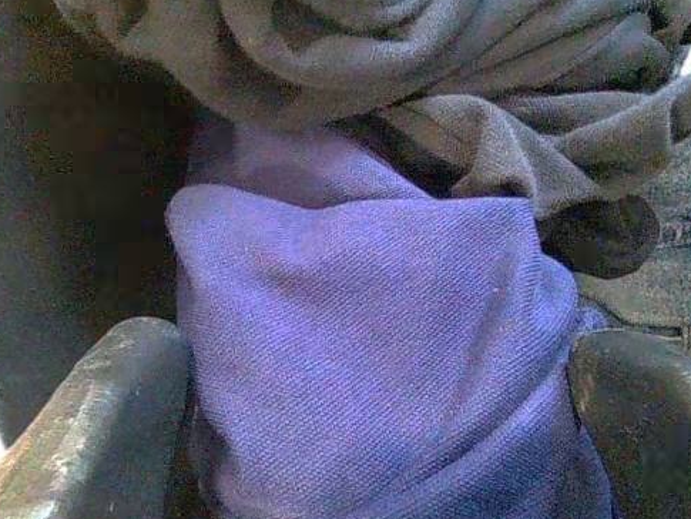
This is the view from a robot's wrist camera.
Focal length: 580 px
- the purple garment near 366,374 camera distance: 91 millimeters
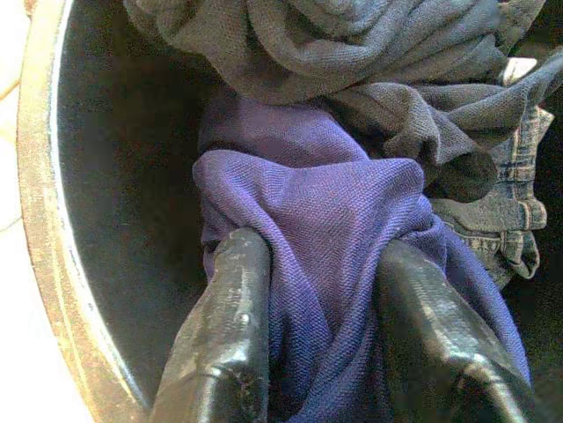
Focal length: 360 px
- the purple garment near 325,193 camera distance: 96 millimeters
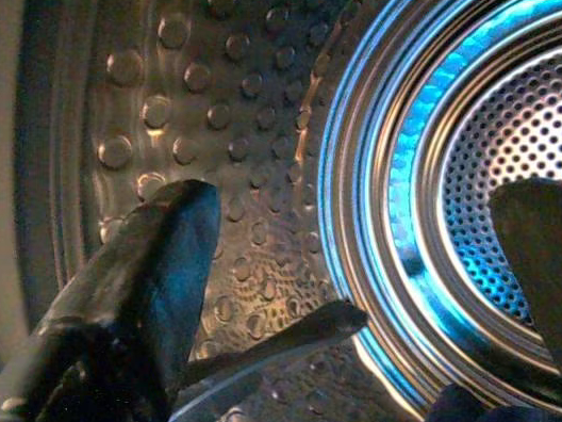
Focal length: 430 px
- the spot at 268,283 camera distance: 464 millimeters
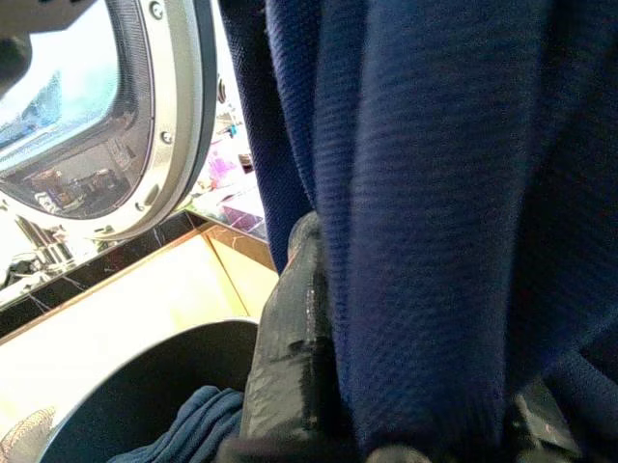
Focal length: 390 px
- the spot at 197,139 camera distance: 306 millimeters
